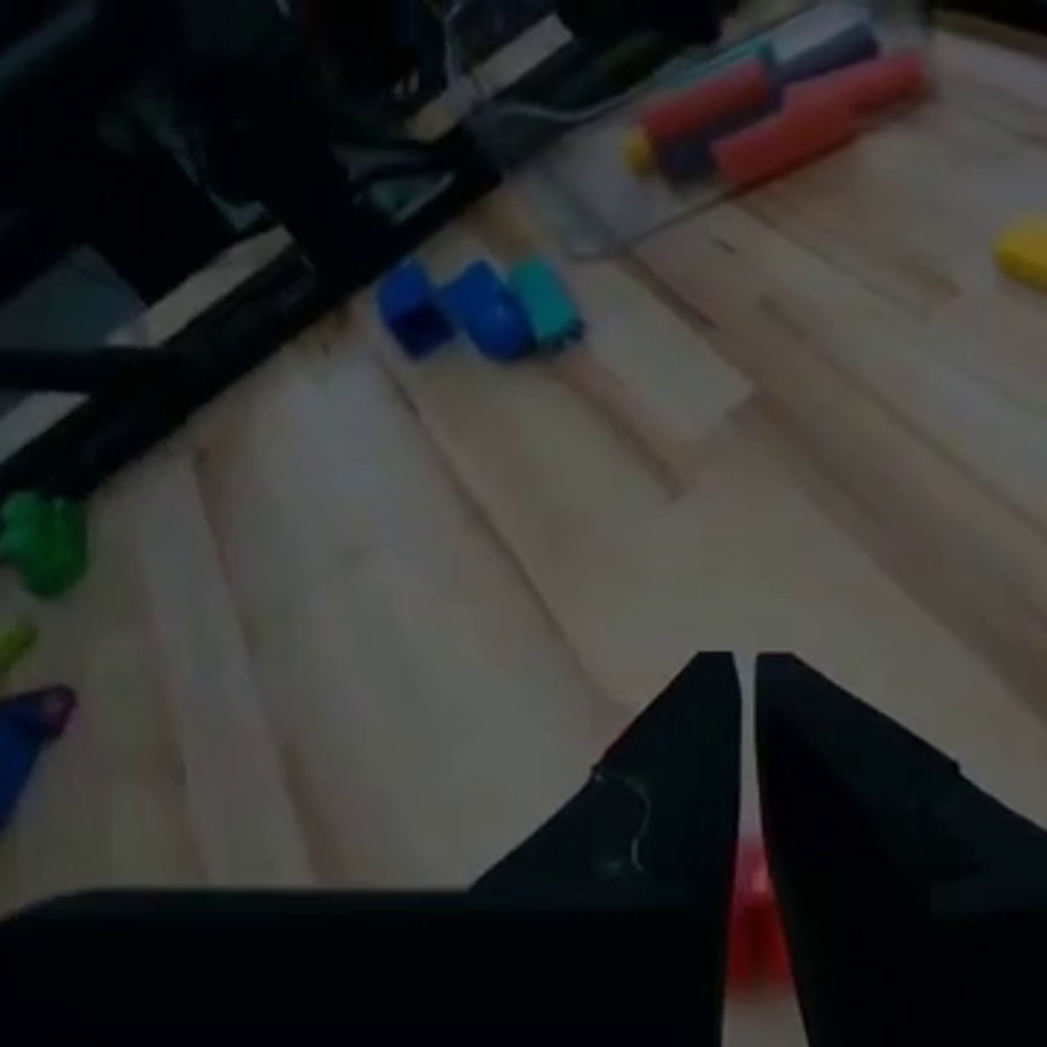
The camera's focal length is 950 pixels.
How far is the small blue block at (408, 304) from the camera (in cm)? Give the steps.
Actual size ≈ 5.1 cm
Endpoints: (393, 274), (430, 349)
Apparent size = √((430 - 393)² + (349 - 274)²) = 84 px
Distance from the camera = focal length · actual size / apparent size = 950 · 5.1 / 84 = 57.7 cm
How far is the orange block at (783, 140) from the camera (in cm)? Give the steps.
Actual size ≈ 8.2 cm
Endpoints: (718, 174), (851, 107)
Apparent size = √((851 - 718)² + (174 - 107)²) = 149 px
Distance from the camera = focal length · actual size / apparent size = 950 · 8.2 / 149 = 52.3 cm
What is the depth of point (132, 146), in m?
0.868
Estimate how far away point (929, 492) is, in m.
0.369
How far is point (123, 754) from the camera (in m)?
0.464
